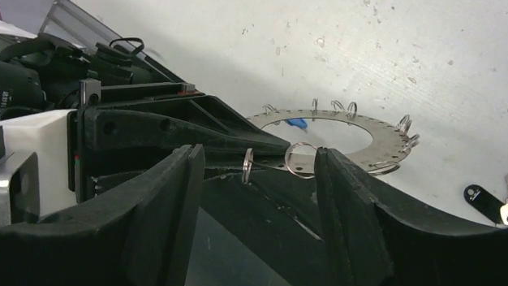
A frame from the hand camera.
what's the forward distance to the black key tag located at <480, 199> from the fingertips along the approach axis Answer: Depth-wise, along the approach, the black key tag located at <480, 199> lies in front of the fingers by 8.1 cm.
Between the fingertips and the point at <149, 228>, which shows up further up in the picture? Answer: In the picture, the fingertips appear further up.
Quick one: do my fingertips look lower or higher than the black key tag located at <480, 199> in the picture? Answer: In the picture, the fingertips appear higher than the black key tag located at <480, 199>.
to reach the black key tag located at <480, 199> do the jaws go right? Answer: yes
